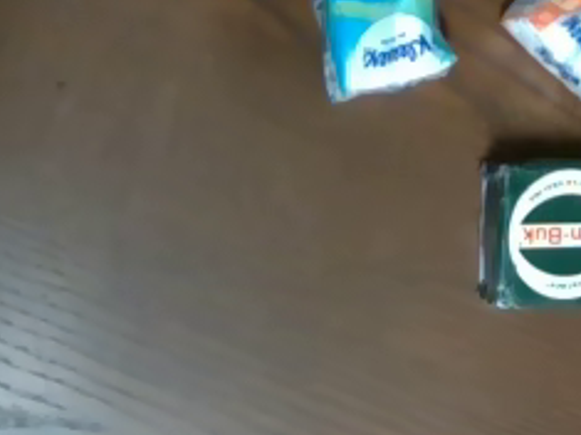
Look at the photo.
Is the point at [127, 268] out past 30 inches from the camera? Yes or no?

no

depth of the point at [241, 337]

13.6 inches

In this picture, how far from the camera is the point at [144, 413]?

13.5 inches

